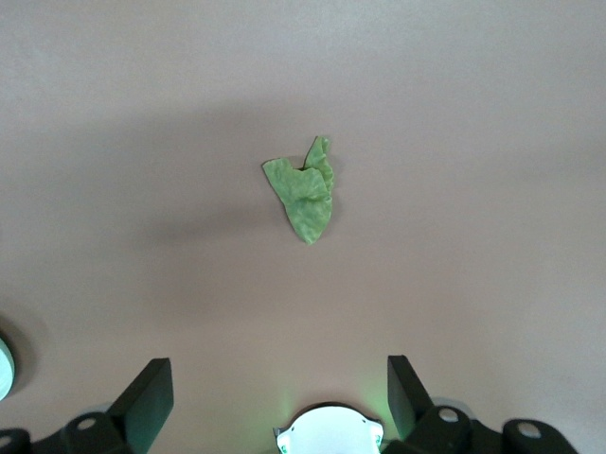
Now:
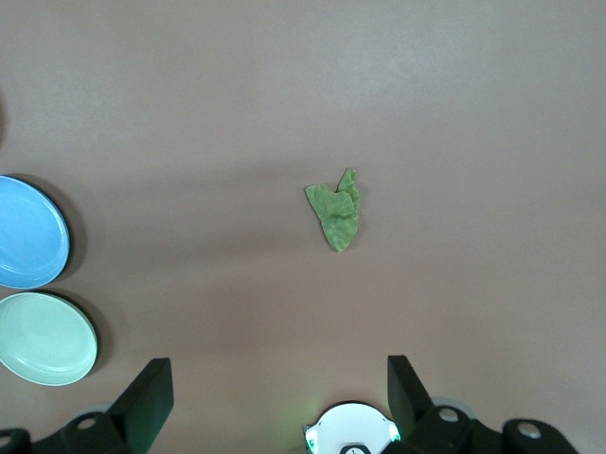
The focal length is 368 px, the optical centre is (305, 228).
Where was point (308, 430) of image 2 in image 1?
[279, 436]
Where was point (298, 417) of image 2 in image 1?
[268, 421]
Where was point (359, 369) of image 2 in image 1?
[335, 370]
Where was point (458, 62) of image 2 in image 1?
out of view
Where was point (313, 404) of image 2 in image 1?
[285, 407]
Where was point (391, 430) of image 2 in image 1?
[372, 432]
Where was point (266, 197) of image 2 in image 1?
[212, 176]
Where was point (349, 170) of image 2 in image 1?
[320, 139]
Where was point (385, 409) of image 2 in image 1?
[369, 409]
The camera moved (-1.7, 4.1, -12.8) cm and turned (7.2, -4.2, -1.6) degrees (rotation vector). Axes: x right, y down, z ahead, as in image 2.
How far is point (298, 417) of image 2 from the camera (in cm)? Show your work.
Same point in image 1: (268, 421)
Lens distortion: small
Corrected for the turn = (268, 421) rotated by (-7.2, 4.2, 1.6) degrees = (287, 482)
Parallax in y = 482 - 417 = 65 px
Pixels from centre = 482 - 228 = 254 px
Depth = (focal length × move down - pixels from centre × move ahead) / parallax = (368 × 4.1 - 254 × (-12.8)) / 65 = (1508.8 - (-3251.2)) / 65 = 4760 / 65 = 73.2 cm
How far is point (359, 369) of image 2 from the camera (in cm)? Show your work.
Same point in image 1: (335, 370)
Lens distortion: small
Corrected for the turn = (335, 370) rotated by (-7.2, 4.2, 1.6) degrees = (360, 429)
Parallax in y = 429 - 369 = 60 px
Pixels from centre = 429 - 228 = 201 px
Depth = (focal length × move down - pixels from centre × move ahead) / parallax = (368 × 4.1 - 201 × (-12.8)) / 60 = (1508.8 - (-2572.8)) / 60 = 4081.6 / 60 = 68.0 cm
